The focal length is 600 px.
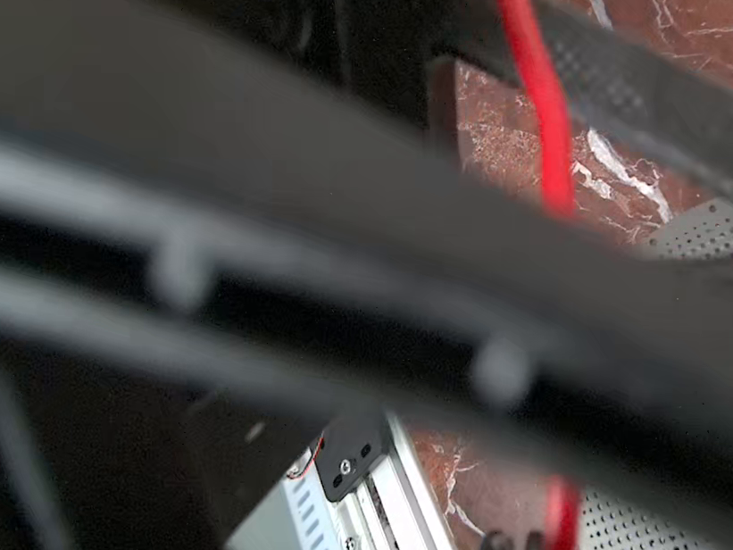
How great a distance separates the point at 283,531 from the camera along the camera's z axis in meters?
0.526

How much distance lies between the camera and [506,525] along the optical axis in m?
0.374

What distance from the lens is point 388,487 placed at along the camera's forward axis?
0.450 m

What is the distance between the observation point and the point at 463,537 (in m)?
0.396

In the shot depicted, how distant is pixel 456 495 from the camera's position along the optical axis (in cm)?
40.5

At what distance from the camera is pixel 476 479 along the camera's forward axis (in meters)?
0.396

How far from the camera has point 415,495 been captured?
0.430 meters

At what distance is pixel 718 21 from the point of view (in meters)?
0.305

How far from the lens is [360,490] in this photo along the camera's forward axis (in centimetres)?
46.8

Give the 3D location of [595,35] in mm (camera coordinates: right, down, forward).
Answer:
(24, -24, 58)
